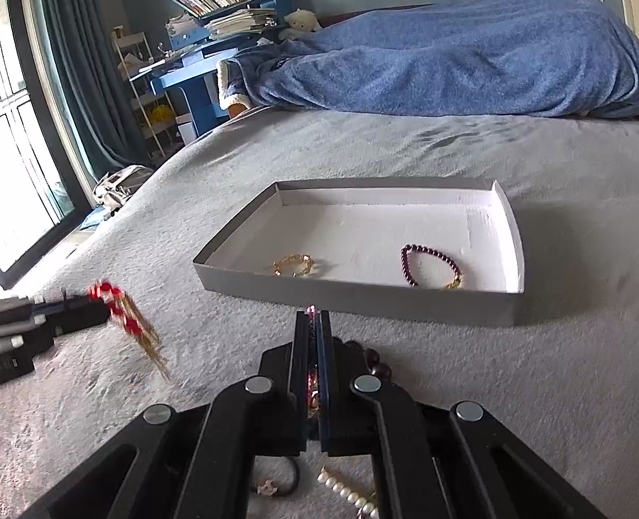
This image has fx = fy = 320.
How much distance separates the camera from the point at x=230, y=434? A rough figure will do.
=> roughly 0.06 m
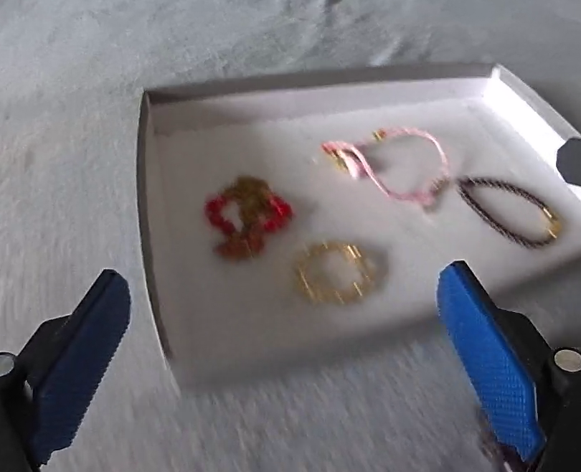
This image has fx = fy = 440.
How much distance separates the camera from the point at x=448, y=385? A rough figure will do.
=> roughly 0.19 m
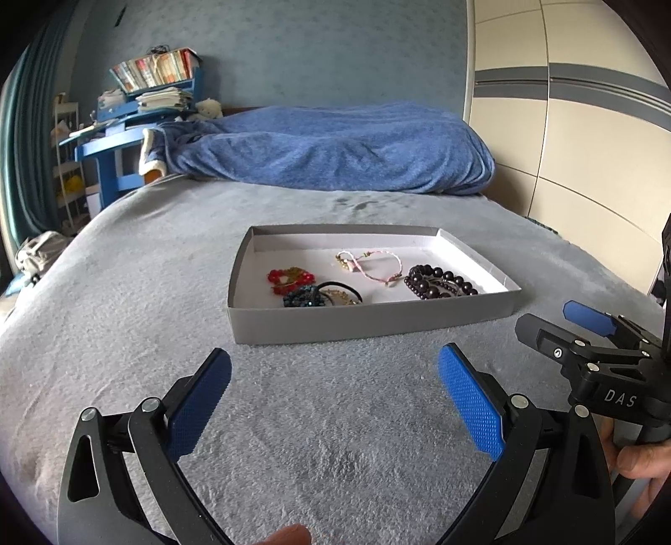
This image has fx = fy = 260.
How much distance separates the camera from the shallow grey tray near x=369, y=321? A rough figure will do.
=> roughly 0.20 m
